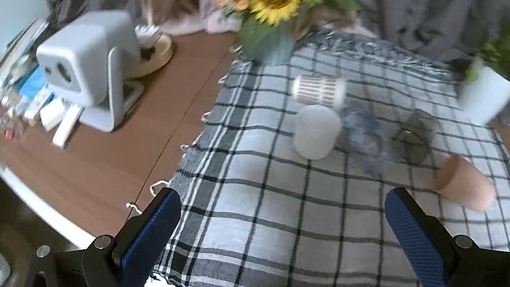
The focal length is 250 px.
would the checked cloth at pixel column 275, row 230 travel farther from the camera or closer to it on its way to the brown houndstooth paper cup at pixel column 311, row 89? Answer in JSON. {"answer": "farther"}
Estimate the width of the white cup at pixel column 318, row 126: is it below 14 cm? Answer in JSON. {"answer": true}
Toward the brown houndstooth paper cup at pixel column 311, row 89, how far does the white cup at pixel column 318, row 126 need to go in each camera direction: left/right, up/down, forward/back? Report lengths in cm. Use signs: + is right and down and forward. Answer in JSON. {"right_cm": 0.0, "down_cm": -6.3, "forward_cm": 8.4}
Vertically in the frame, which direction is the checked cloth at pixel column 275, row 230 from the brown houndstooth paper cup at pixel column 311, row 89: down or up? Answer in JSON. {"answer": "down"}
